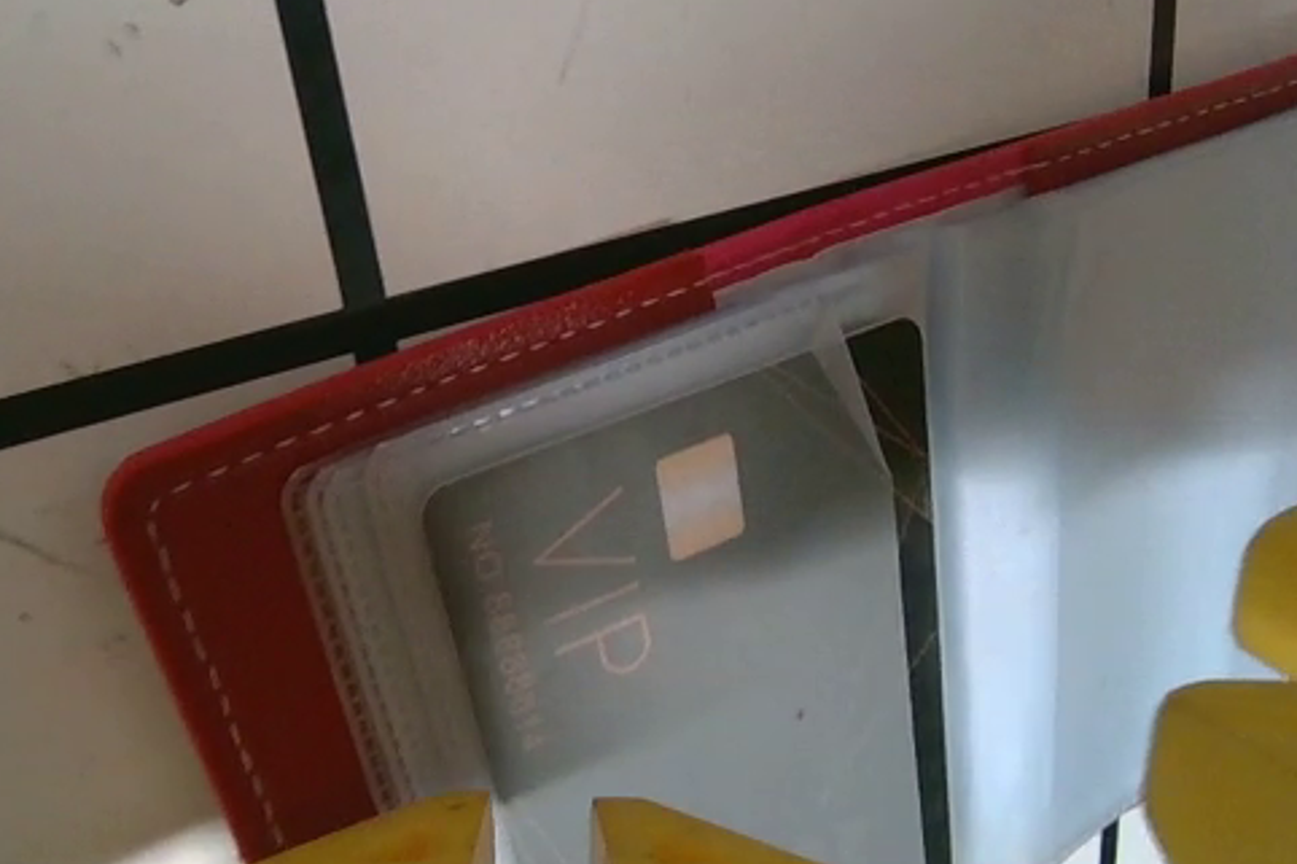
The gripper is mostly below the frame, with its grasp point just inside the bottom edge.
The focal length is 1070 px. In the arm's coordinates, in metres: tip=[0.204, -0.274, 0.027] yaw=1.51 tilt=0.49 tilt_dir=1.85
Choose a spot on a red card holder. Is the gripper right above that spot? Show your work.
Red card holder: at (200, 539)
Going straight down, the gripper lands at: (495, 786)
Error right in the picture ≈ -0.025 m
Error up in the picture ≈ 0.030 m
Picture right, in the arm's axes = (cos(yaw), sin(yaw)) = (cos(1.51), sin(1.51)) = (0.061, 0.998)
Picture up, in the arm's axes = (-sin(yaw), cos(yaw)) = (-0.998, 0.061)
Move = error right × picture right + error up × picture up = -0.025 × (0.061, 0.998) + 0.030 × (-0.998, 0.061) = (-0.031, -0.023) m
New position = tip + move = (0.204, -0.274) + (-0.031, -0.023) = (0.173, -0.297) m
Distance to move = √((-0.031)² + (-0.023)²) = 0.039 m
Lined up (within 0.02 m)? 0.039 ≥ 0.02, so no
